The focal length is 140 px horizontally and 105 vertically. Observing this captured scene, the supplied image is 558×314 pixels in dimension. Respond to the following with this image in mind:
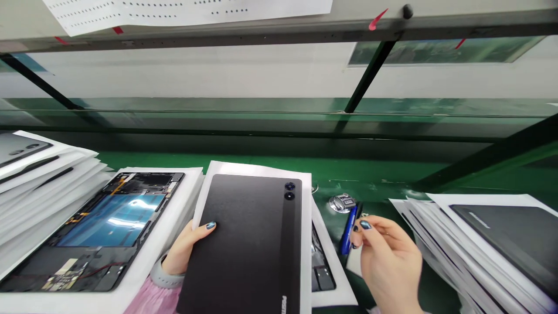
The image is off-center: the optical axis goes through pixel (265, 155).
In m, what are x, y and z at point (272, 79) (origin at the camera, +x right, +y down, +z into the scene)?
(0.093, -1.407, 1.885)

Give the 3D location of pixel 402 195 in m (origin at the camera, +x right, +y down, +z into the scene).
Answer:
(0.379, 0.147, 0.375)

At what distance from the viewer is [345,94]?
6.070 feet

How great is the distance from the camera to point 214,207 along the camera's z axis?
22.3 cm

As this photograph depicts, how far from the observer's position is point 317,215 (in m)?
0.297

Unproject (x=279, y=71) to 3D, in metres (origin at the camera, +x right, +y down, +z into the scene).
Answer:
(0.178, -1.456, 1.765)

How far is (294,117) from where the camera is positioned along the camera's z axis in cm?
87.0

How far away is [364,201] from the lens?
1.208 ft

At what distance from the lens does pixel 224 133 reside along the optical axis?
0.682 metres

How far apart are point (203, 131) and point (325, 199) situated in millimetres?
673

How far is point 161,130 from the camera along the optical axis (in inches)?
28.89

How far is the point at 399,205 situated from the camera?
335mm

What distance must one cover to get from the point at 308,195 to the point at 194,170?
274 millimetres

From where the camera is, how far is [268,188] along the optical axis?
0.728 ft

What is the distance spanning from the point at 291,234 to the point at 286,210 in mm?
42

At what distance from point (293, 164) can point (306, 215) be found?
28.0 centimetres
